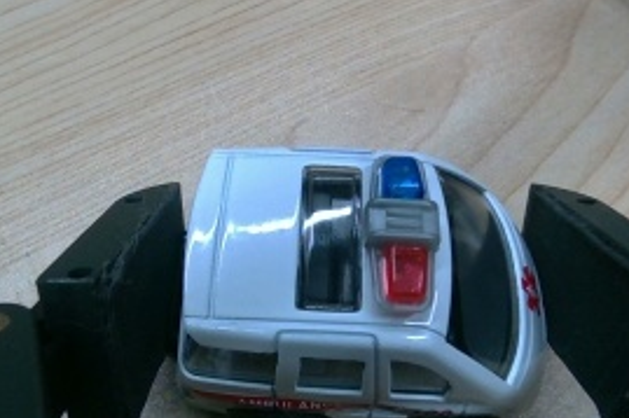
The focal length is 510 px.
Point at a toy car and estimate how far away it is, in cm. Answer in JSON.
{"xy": [361, 307], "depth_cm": 7.7}
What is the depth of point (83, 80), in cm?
12.8
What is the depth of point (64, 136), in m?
0.12
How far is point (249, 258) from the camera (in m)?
0.08
